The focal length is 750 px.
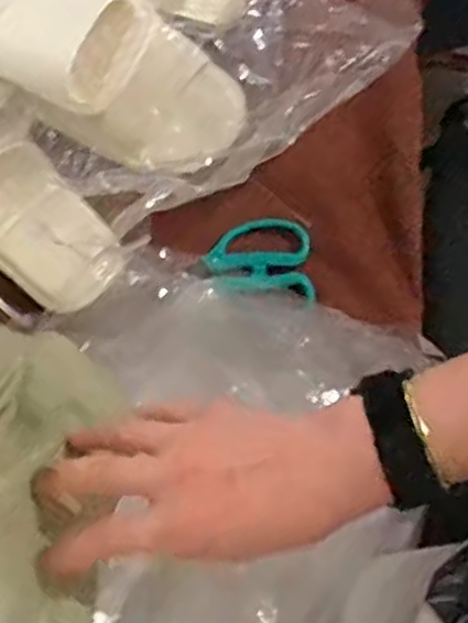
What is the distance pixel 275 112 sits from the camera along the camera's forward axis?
548 millimetres

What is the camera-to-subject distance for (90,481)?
1.384 ft

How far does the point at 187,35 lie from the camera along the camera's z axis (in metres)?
0.57

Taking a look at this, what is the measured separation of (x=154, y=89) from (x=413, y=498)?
344 millimetres

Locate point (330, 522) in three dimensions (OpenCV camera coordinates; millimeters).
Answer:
(47, 101, 392)

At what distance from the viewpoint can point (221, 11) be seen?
602mm

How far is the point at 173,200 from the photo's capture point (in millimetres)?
501

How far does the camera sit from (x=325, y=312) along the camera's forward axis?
56.1 centimetres

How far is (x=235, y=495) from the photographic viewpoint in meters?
0.39

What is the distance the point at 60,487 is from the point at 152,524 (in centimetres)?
6.2

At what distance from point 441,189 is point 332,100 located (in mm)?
497

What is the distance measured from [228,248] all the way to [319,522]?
0.858 feet

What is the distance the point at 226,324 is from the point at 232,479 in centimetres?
16.6

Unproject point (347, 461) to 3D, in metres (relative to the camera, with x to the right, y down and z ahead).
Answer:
(0.056, 0.072, 0.388)

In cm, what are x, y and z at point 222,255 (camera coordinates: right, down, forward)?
(-0.9, -4.5, 59.4)

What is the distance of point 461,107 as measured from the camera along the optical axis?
96.4cm

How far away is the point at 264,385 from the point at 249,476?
0.471ft

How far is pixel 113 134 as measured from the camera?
58.0 cm
